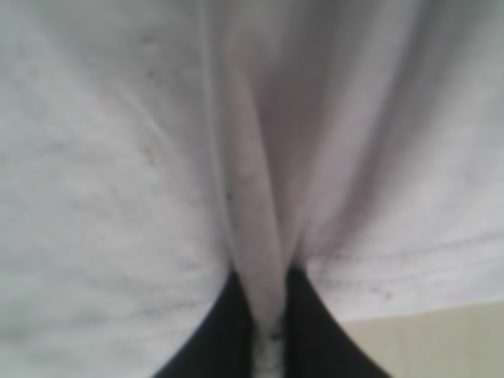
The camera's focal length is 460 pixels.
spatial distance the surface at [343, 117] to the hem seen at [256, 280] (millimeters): 43
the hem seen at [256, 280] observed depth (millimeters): 109
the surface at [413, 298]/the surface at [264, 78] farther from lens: surface at [413, 298]
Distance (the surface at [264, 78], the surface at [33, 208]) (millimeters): 66
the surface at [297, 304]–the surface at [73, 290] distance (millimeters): 65
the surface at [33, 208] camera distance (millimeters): 116
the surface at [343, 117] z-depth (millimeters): 105
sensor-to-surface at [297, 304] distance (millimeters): 97
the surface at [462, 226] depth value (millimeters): 121
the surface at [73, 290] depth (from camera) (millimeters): 127
